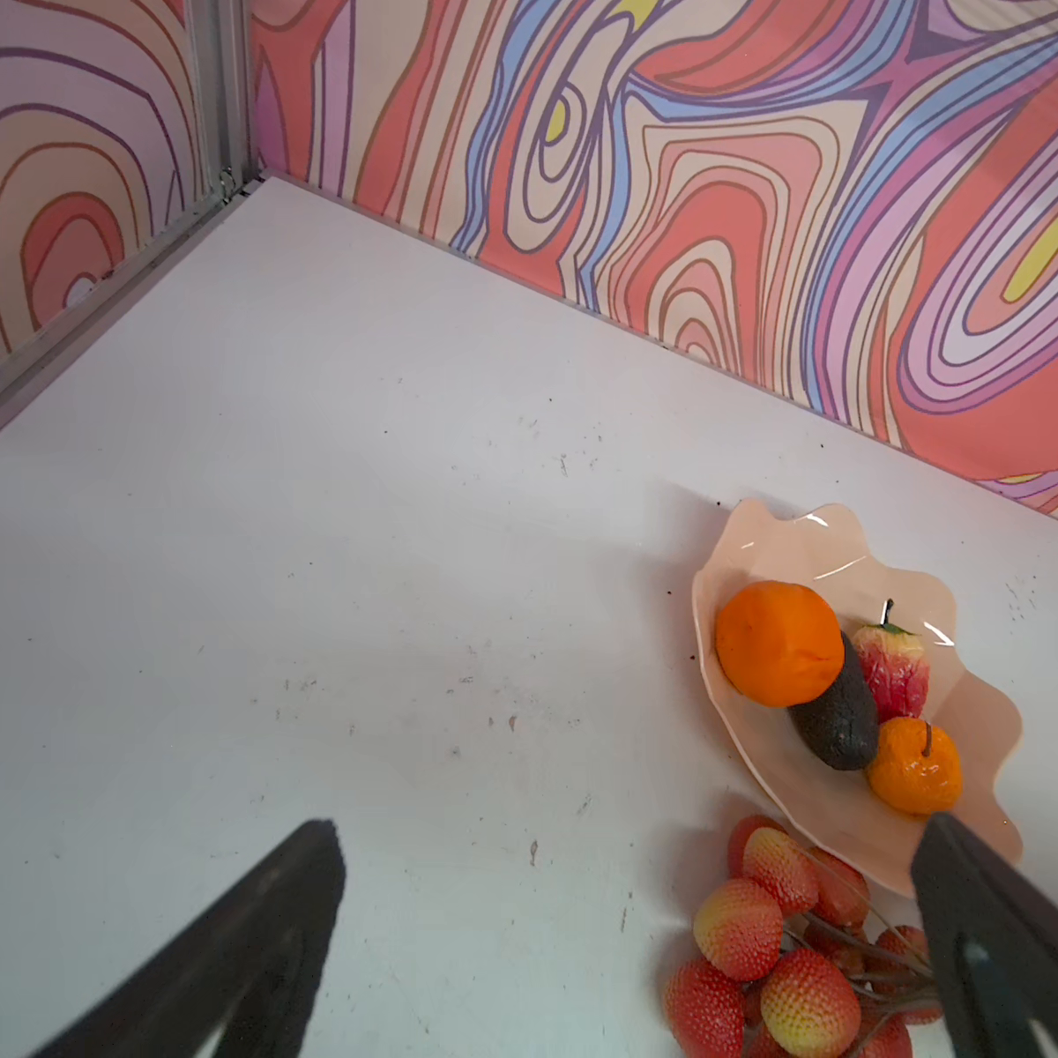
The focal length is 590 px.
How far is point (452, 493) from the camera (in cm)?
41.4
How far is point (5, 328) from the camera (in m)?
0.386
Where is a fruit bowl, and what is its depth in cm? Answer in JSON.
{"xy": [810, 548], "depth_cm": 46.5}
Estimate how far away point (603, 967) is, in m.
0.290
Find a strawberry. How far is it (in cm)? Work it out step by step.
Position in the image: (698, 1001)
Edge pixels: (663, 1008), (741, 1008)
Span in the image = 741 - 663 = 78 px
Actual span ≈ 3.5 cm
Depth = focal length * actual span / span in the image = 590 * 3.5 / 78 = 26.5 cm
